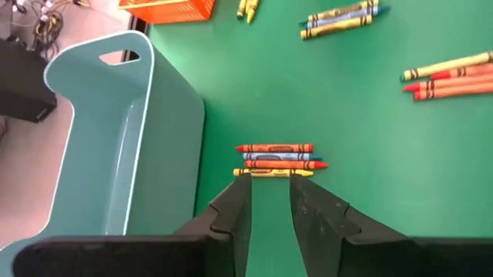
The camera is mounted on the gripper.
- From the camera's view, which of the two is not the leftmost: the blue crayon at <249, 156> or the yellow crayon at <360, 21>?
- The yellow crayon
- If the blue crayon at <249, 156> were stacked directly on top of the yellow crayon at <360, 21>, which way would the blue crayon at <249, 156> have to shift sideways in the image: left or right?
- Right
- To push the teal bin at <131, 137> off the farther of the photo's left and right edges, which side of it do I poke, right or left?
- Left
